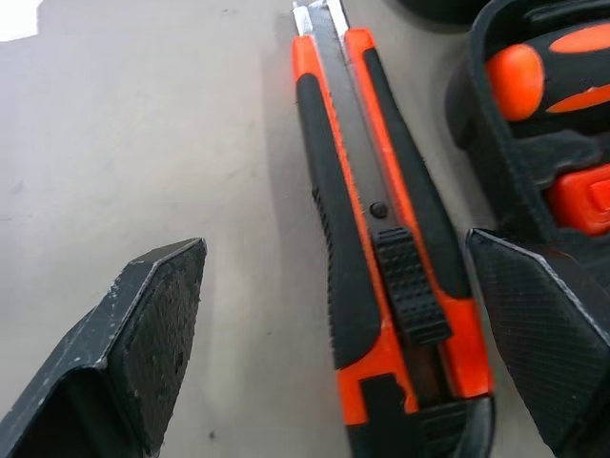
Operator: Let me know whether the spot at pixel (183, 191) is farther from the camera than 19 cm. Yes or no?
Robot: no
Operator: Compute the depth of the spot at pixel (129, 312) in camera coordinates. Give it in centimeters.
Robot: 6.3 cm
Operator: Looking at this photo, what's the depth of the spot at pixel (371, 98) in centimeters?
Robot: 11.8 cm
Operator: Say how far the spot at pixel (183, 191) is from the spot at pixel (129, 312). Give it in centimeters.
Robot: 6.3 cm
